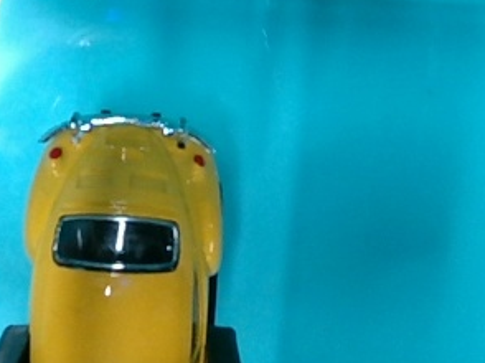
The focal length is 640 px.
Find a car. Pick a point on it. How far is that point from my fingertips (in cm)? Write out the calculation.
Where the fingertips would meet: pixel (118, 362), depth ≈ 16.4 cm
Car: pixel (126, 213), depth ≈ 14.0 cm
Forward = object depth - fingertip depth = 14.0 - 16.4 = -2.4 cm
Right of the fingertips ≈ 0.3 cm
Down from the fingertips ≈ -4.2 cm
Straight-line distance = sqrt(forward^2 + right^2 + down^2) = sqrt((-2.4)^2 + 0.3^2 + (-4.2)^2) = 4.8 cm
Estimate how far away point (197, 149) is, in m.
0.156
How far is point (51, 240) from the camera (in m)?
0.142
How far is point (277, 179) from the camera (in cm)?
19.7
